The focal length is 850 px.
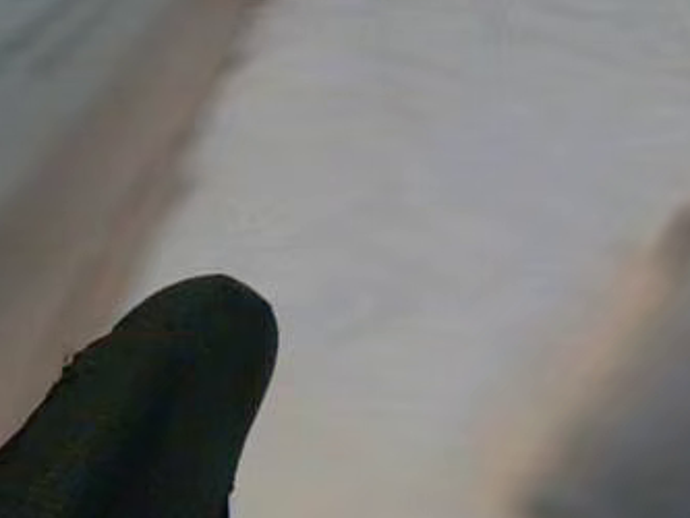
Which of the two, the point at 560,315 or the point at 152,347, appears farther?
the point at 560,315

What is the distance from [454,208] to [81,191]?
0.217 m

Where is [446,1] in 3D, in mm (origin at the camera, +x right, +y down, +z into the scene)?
(103, -262, 869)

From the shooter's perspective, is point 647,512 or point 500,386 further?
point 500,386

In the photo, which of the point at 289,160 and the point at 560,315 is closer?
the point at 560,315

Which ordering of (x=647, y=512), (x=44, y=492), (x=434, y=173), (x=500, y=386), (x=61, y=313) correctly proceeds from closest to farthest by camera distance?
(x=44, y=492) → (x=647, y=512) → (x=500, y=386) → (x=61, y=313) → (x=434, y=173)

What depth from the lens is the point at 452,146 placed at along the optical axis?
0.592 metres

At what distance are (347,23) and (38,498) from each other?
82.7 centimetres

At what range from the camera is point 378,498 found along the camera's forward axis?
1.074 ft

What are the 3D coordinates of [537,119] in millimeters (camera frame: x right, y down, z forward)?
(139, -101, 613)

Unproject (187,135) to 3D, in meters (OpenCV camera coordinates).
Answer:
(-0.115, -0.090, 0.654)

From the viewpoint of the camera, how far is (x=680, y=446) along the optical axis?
236 mm

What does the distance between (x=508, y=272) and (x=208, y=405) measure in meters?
0.379

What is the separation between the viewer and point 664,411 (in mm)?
242

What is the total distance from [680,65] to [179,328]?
677 millimetres

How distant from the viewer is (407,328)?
1.377 feet

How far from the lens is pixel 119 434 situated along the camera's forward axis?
2.75 inches

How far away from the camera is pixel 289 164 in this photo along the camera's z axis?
0.601m

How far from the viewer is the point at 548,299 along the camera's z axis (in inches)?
16.73

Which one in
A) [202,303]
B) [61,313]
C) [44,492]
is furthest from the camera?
[61,313]

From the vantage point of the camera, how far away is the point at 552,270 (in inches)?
17.60

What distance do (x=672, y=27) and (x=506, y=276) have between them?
1.402 ft

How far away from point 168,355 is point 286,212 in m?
0.462
